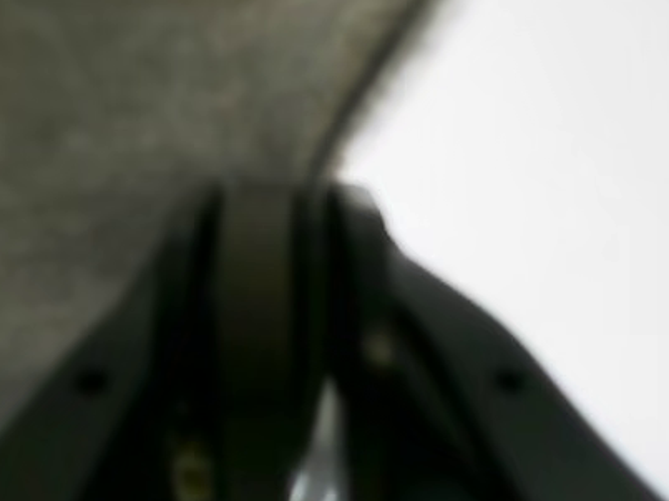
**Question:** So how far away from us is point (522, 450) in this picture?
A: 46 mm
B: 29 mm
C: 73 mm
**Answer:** C

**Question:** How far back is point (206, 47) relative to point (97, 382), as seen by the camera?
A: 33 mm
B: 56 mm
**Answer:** B

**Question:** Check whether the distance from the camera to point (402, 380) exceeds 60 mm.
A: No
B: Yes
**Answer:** B

